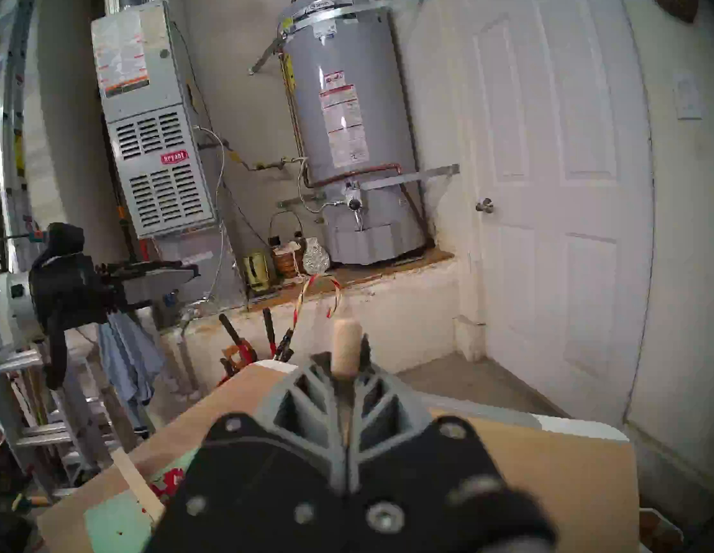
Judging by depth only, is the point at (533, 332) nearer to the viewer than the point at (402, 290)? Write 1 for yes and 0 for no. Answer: 1
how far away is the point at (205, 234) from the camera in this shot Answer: Roughly 1.47 m.
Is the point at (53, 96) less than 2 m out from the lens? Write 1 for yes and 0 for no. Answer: 1
